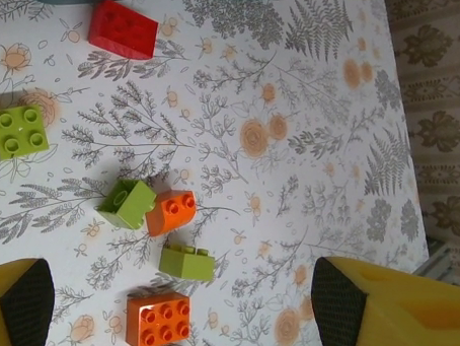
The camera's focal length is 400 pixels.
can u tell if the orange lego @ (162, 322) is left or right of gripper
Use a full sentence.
Relative to the gripper, the orange lego @ (162, 322) is on the left.

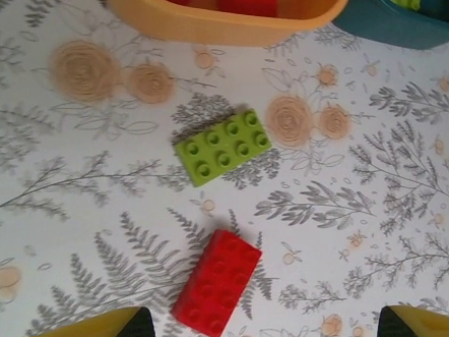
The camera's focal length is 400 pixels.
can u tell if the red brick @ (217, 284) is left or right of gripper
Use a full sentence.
Relative to the gripper, the red brick @ (217, 284) is on the left.

